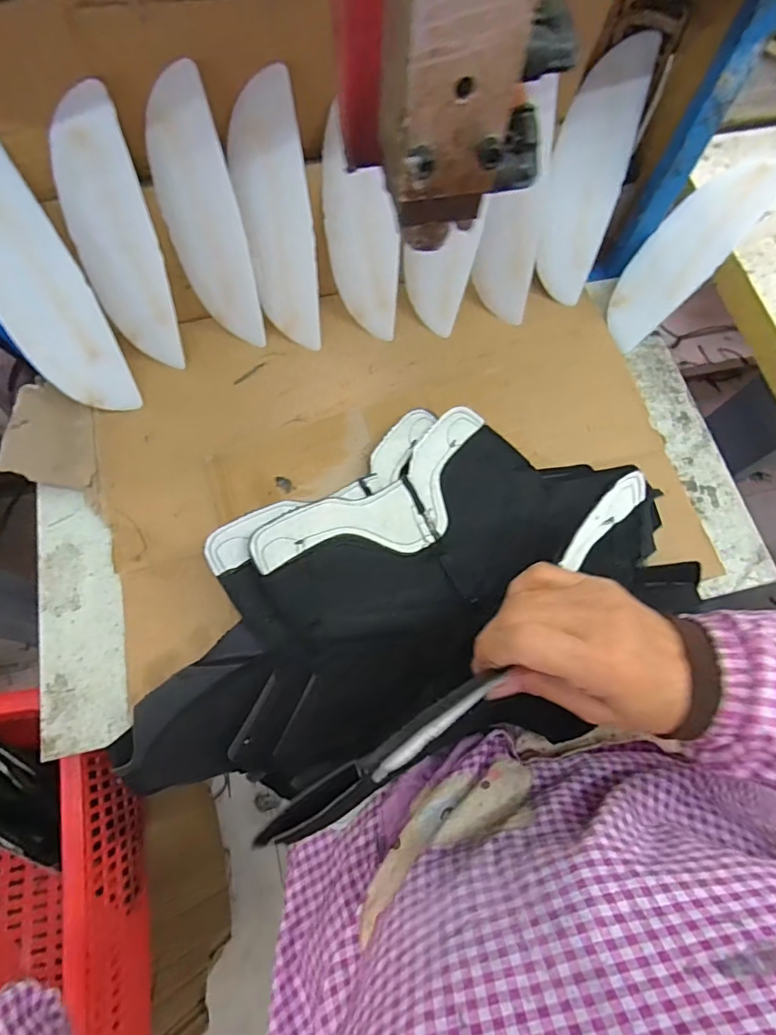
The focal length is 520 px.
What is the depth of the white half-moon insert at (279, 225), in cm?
46.6
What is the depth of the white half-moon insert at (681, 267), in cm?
54.4
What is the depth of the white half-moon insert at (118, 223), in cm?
44.7
